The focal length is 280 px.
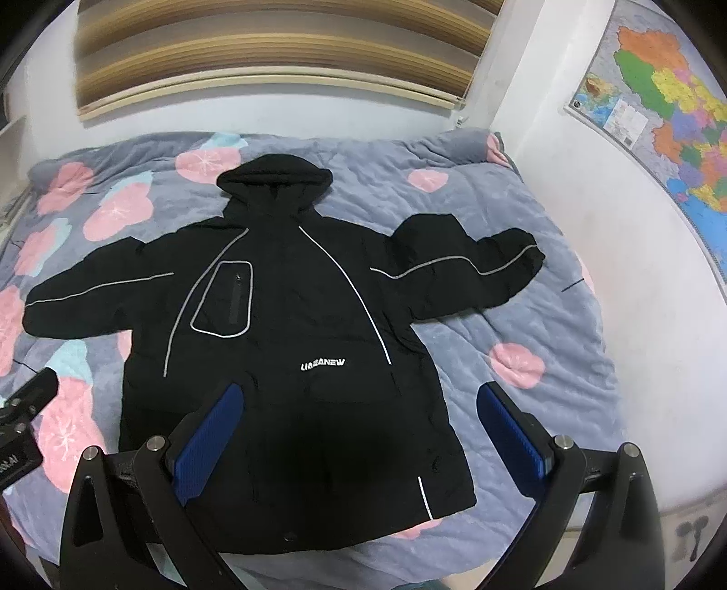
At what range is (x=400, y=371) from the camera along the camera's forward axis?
451mm

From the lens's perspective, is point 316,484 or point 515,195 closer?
point 316,484

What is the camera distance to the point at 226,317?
1.449ft

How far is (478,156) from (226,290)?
816 mm

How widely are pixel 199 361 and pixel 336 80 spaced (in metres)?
0.85

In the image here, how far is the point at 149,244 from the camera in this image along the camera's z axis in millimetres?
473

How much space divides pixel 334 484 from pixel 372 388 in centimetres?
16.2

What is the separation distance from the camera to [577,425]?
1.404ft

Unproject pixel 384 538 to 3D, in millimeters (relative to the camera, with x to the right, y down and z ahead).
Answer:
(31, 331, 287)

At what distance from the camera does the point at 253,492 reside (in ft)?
0.95

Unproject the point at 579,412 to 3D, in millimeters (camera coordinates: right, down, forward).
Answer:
(477, 243, 439)

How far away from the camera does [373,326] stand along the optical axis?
0.49 m

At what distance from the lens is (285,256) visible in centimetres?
54.5

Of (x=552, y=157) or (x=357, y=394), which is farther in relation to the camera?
(x=552, y=157)

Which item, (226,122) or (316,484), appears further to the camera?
(226,122)

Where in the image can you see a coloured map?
[673,118]

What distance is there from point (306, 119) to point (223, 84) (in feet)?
1.03

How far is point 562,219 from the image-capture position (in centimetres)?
69.9
